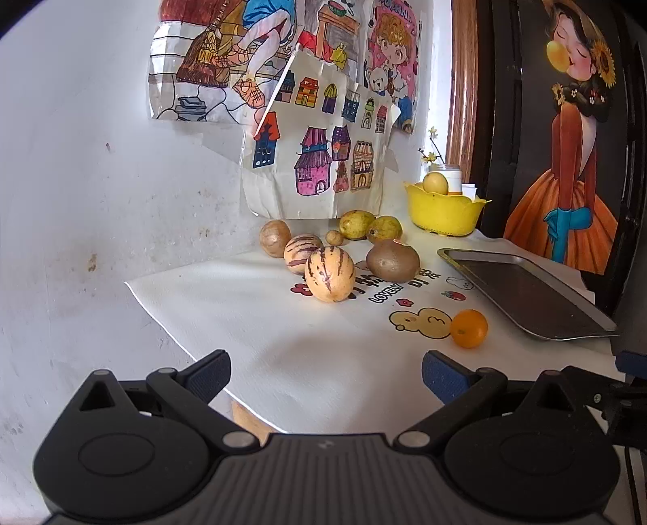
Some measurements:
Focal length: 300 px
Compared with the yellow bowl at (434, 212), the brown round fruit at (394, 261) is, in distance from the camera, closer.
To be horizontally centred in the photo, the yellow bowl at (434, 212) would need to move left.
